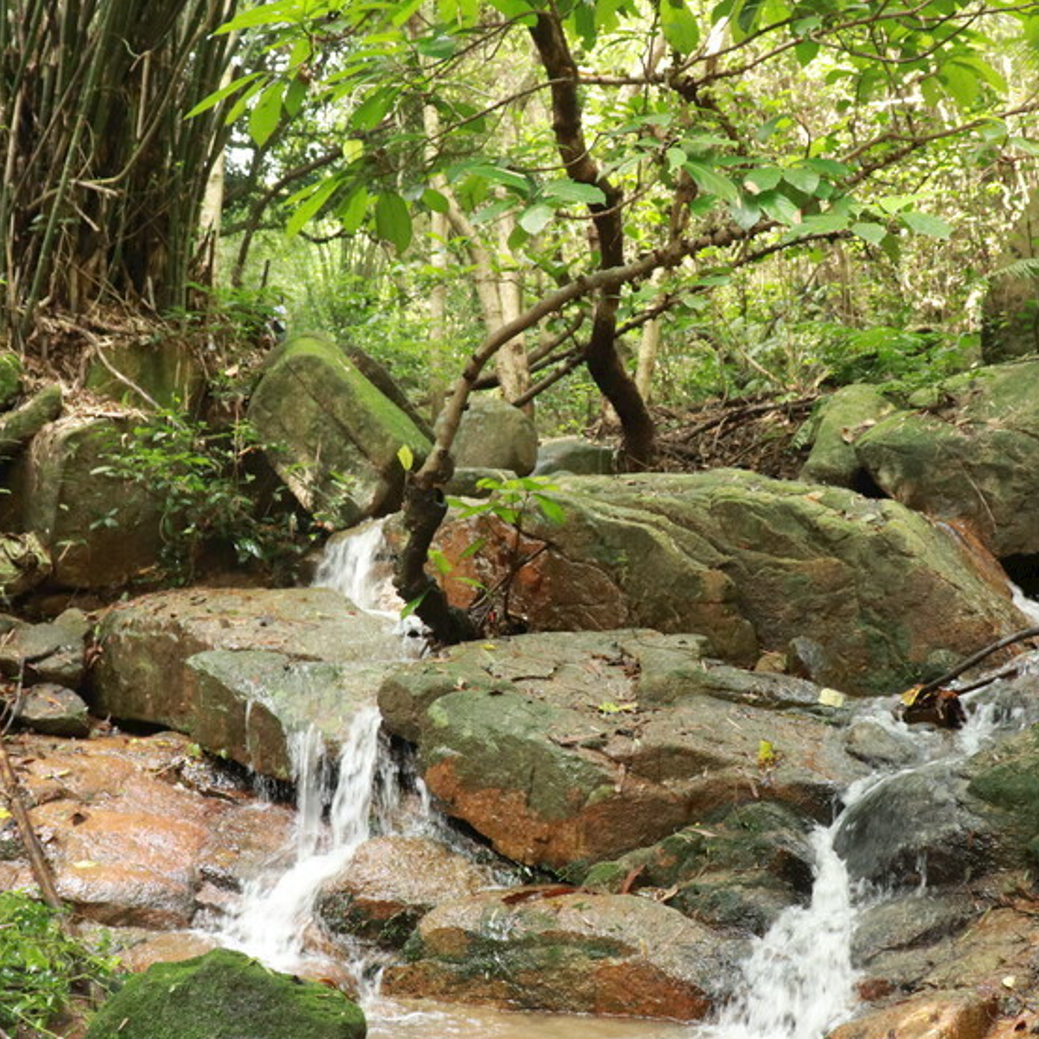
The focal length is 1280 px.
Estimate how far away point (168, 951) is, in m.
4.520
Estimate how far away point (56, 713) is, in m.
6.078
